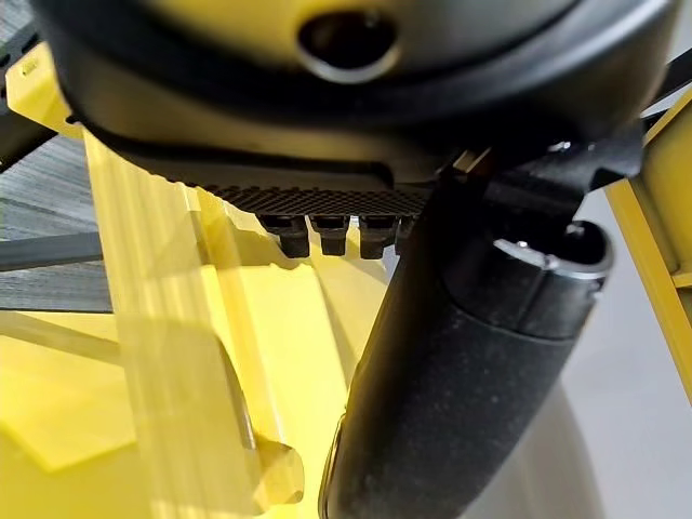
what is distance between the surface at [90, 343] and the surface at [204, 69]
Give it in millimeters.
The distance is about 561 mm.
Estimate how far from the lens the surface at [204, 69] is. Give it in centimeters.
It's about 4.2 cm away.
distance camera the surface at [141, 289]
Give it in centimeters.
Approximately 13.6 cm.
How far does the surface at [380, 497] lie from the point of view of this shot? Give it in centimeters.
Estimated at 7.4 cm.
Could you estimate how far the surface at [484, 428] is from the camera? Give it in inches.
Maybe 2.4 in.
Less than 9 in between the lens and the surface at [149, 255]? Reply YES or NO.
YES.
